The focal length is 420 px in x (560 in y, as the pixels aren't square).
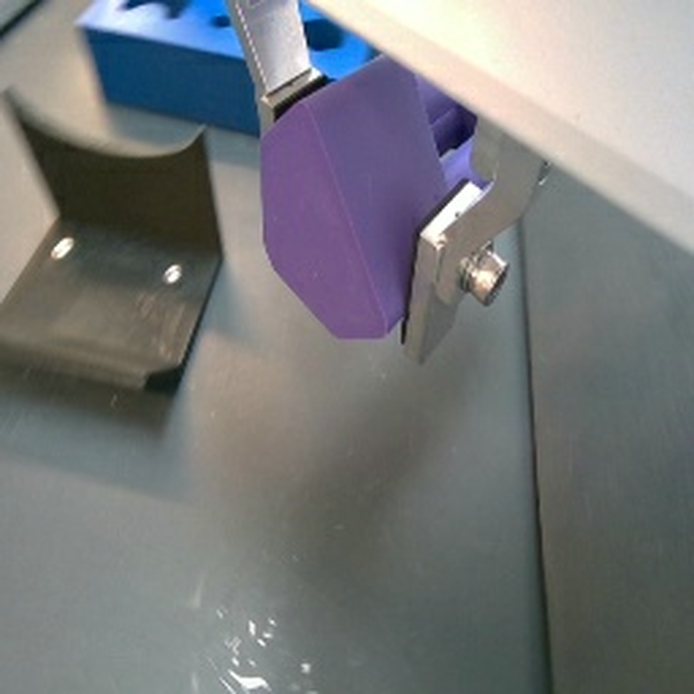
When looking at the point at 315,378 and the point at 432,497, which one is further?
the point at 315,378

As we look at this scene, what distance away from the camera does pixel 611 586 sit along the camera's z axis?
0.590 feet

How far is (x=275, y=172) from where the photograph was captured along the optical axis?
0.443ft

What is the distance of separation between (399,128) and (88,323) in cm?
21.4

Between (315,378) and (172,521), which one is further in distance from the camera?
(315,378)

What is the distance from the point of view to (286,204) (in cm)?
13.8

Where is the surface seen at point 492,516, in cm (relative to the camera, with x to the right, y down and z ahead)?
(8.1, 6.7, 22.2)

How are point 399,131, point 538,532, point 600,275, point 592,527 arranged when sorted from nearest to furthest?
point 399,131 → point 592,527 → point 538,532 → point 600,275

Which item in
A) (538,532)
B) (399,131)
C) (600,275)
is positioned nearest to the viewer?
(399,131)

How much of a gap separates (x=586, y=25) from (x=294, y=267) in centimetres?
10.4

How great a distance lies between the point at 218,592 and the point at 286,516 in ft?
0.14

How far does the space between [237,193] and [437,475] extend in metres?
0.21

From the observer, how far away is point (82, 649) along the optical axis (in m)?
0.18

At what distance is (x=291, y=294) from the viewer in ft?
0.93

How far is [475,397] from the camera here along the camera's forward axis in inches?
10.03

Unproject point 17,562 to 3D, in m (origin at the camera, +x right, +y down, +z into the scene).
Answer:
(-0.152, 0.077, 0.199)

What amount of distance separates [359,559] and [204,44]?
30.2 cm

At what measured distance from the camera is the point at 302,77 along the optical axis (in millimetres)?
138

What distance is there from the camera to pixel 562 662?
0.18m

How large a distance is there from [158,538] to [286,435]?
0.244 feet

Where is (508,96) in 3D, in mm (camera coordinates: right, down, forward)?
(27, -30, 67)

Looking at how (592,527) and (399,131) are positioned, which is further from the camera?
(592,527)

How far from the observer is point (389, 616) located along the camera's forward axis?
7.79 inches
